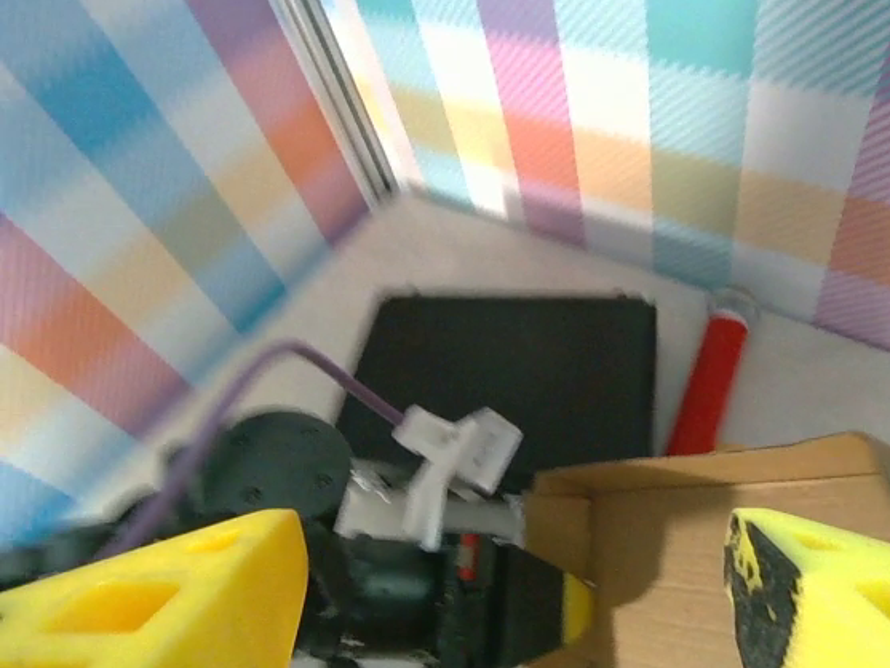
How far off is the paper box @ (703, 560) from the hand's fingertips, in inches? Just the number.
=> 9.8
